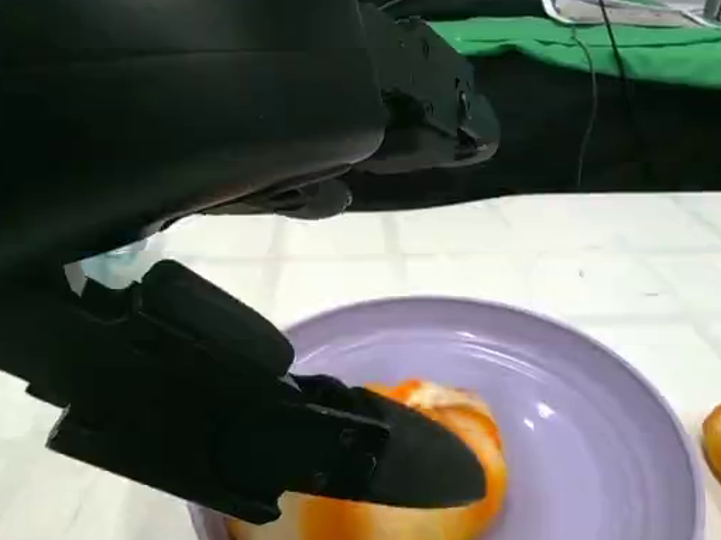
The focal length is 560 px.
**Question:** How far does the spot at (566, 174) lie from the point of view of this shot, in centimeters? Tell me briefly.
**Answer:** The camera is 76.7 cm from the spot at (566, 174).

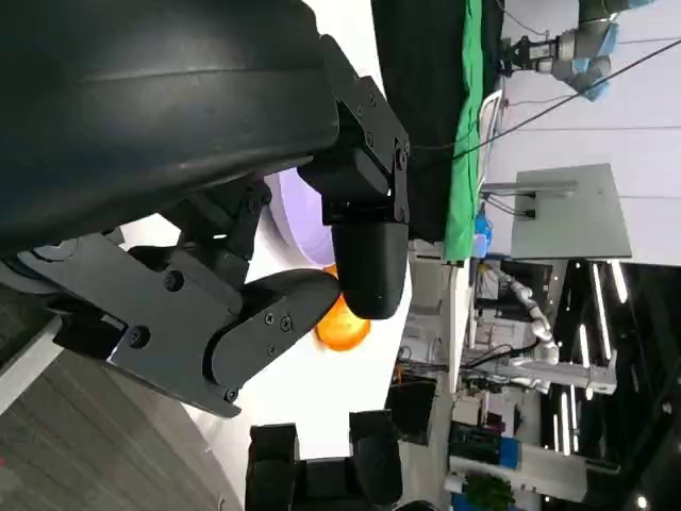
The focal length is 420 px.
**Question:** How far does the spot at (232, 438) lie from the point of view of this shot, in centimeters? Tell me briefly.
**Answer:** The camera is 30.3 cm from the spot at (232, 438).

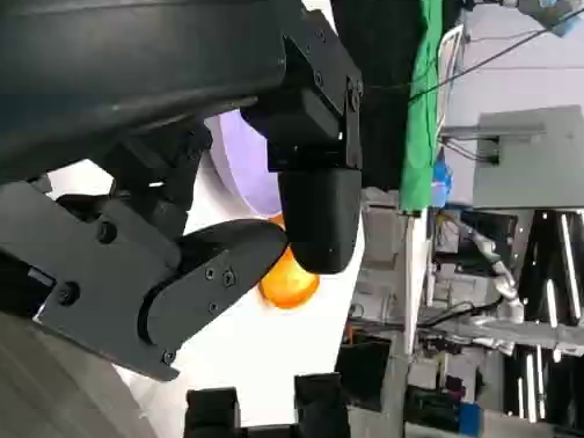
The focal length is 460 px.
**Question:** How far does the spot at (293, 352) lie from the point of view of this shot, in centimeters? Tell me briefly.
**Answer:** The camera is 55.3 cm from the spot at (293, 352).

